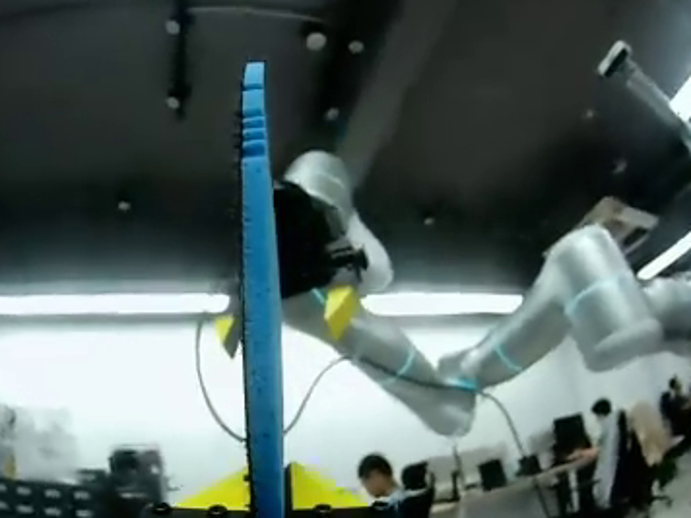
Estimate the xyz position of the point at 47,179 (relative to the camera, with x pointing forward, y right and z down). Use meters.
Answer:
(2.503, -2.229, -0.697)

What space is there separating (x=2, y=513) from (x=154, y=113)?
2914 mm

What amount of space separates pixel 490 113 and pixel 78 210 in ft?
11.214

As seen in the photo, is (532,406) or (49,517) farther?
(532,406)

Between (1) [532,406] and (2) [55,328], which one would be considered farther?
(1) [532,406]

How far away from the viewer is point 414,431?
3373mm

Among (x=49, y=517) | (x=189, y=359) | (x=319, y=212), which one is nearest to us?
(x=319, y=212)

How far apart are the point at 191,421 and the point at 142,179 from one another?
193.2 centimetres

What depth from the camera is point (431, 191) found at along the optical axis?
3.726m

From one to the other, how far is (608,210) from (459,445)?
251.1cm

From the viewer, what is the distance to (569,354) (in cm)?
454.0

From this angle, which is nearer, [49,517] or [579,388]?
[49,517]

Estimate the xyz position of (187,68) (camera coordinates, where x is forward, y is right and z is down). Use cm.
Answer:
(215.4, -89.1, -117.9)

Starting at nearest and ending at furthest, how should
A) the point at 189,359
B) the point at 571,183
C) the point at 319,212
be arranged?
the point at 319,212 < the point at 189,359 < the point at 571,183

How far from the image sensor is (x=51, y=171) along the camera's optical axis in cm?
246.4

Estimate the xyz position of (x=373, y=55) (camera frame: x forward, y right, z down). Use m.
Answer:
(2.004, 0.186, -1.089)

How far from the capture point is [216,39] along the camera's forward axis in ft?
6.666

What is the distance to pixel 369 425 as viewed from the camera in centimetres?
328.2

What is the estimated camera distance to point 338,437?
3.137m

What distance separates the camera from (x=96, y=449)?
2406 mm

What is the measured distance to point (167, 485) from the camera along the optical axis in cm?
244.6

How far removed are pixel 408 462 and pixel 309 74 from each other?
309.3 cm

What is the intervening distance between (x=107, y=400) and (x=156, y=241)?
4.546 ft
